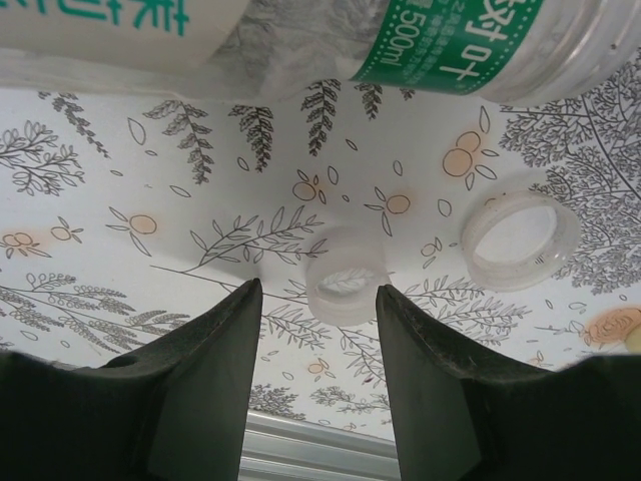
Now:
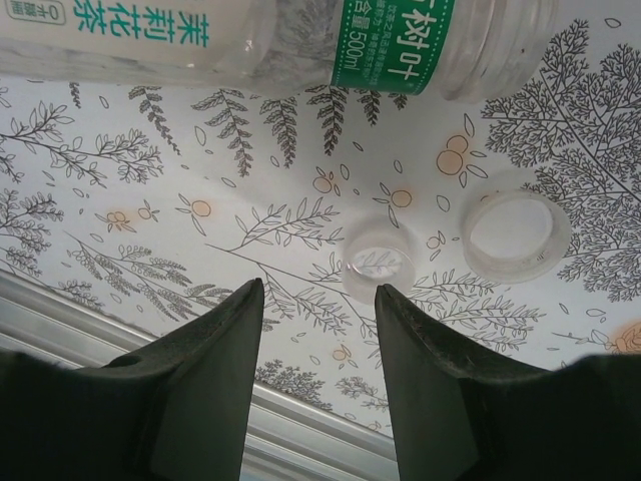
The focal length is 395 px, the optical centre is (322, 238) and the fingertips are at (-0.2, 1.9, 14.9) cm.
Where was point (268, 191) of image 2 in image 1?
[235, 201]
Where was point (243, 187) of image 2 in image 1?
[201, 197]
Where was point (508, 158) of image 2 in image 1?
[521, 157]
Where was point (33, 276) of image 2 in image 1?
out of view
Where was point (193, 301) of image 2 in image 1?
[138, 330]
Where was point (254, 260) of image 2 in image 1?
[216, 280]
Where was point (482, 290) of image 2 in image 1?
[473, 293]
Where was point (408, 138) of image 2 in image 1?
[412, 135]
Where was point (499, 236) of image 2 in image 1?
[501, 241]
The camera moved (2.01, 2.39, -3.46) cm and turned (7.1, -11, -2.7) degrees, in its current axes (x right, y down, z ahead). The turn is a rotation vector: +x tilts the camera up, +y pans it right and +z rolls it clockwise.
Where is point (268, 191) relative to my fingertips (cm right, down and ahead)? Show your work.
Match in image 1: (235, 201)
Lens distortion: small
Without the rotation = (235, 201) rotated by (-7.1, 11, 2.7) degrees = (313, 248)
Disparity in y = 248 - 191 = 57 px
Pixels from centre = 248 - 238 = 10 px
Depth = (focal length * move down - pixels from centre * move ahead) / disparity = (395 * 2.39 - 10 * (-3.46)) / 57 = (944.05 - (-34.6)) / 57 = 978.65 / 57 = 17.2 cm
Right of the camera = (x - centre x) * depth / focal length = (268 - 322) * 17.2 / 395 = -2.4 cm
Down from the camera = (y - centre y) * depth / focal length = (191 - 238) * 17.2 / 395 = -2.0 cm
Offset = (right, down, depth) - fingertips = (-2.4, -2.0, 17.2) - (-0.2, 1.9, 14.9) = (-2.2, -3.9, 2.3) cm
Between the fingers? no
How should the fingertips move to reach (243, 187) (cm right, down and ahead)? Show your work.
Match in image 1: (201, 197)
Lens distortion: small
Without the rotation = (201, 197) rotated by (-7.1, 11, 2.7) degrees = (282, 243)
Disparity in y = 243 - 187 = 56 px
Pixels from centre = 243 - 238 = 5 px
Depth = (focal length * move down - pixels from centre * move ahead) / disparity = (395 * 2.39 - 5 * (-3.46)) / 56 = (944.05 - (-17.3)) / 56 = 961.35 / 56 = 17.2 cm
Right of the camera = (x - centre x) * depth / focal length = (243 - 322) * 17.2 / 395 = -3.4 cm
Down from the camera = (y - centre y) * depth / focal length = (187 - 238) * 17.2 / 395 = -2.2 cm
Offset = (right, down, depth) - fingertips = (-3.4, -2.2, 17.2) - (-0.2, 1.9, 14.9) = (-3.2, -4.1, 2.3) cm
Between the fingers? no
